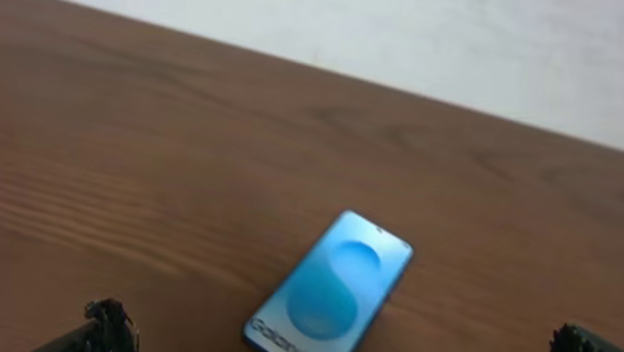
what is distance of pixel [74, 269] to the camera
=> around 33.3 cm
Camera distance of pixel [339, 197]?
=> around 43.4 cm
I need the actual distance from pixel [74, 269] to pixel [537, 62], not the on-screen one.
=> around 53.7 cm
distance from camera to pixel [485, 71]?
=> around 55.2 cm
